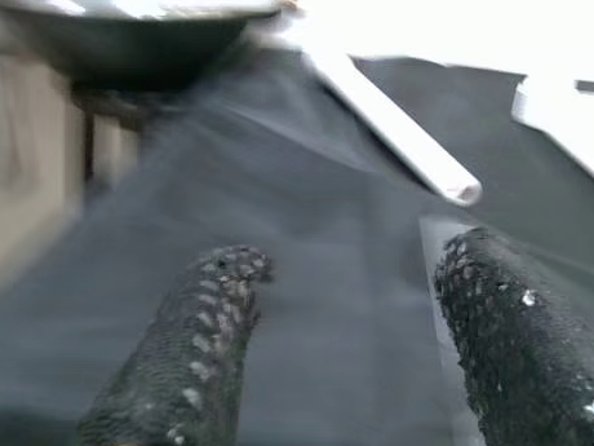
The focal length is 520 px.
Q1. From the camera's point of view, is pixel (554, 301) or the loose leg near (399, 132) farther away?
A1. The loose leg near (399, 132)

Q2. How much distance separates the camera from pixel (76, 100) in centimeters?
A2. ~70.3 centimeters

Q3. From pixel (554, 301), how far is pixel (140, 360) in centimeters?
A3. ~5.6 centimeters

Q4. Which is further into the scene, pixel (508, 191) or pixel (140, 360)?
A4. Pixel (508, 191)

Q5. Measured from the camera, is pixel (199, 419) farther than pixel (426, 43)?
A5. No

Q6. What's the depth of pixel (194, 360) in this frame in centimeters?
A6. ~6.5 centimeters

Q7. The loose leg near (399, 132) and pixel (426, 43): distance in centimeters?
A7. ~47.7 centimeters

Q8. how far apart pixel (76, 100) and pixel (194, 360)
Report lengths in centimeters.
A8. ~72.1 centimeters

